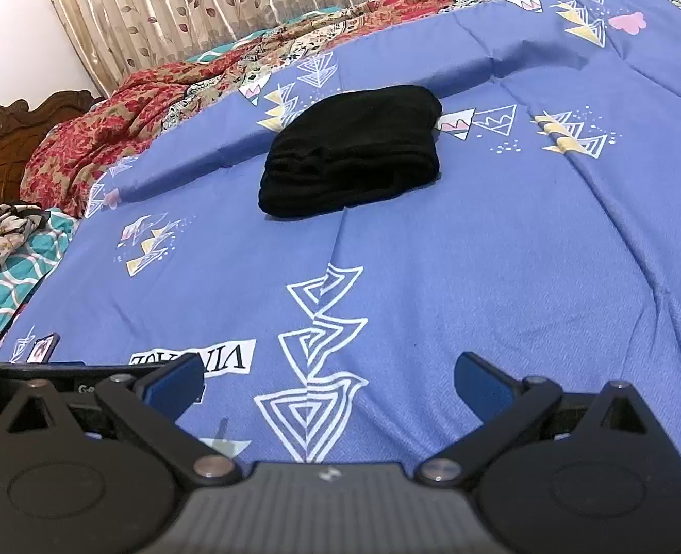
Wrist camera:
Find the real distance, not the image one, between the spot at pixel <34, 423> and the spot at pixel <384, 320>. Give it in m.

0.245m

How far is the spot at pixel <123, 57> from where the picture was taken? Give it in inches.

50.8in

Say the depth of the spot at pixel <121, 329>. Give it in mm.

416mm

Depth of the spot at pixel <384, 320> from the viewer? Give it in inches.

11.2in

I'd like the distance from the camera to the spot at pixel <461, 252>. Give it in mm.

303mm

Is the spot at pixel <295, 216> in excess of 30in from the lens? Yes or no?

no

